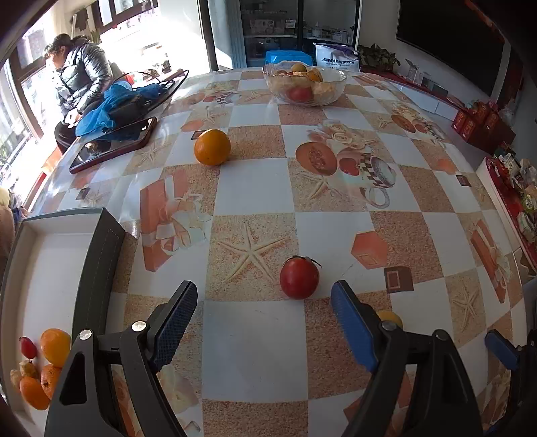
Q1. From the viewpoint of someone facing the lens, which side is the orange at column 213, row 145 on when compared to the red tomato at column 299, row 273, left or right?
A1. Right.

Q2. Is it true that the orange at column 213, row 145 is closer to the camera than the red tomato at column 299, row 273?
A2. No.

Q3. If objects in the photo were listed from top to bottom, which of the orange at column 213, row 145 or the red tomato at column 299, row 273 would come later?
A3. The red tomato.

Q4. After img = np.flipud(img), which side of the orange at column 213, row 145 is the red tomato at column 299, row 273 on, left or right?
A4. Right.

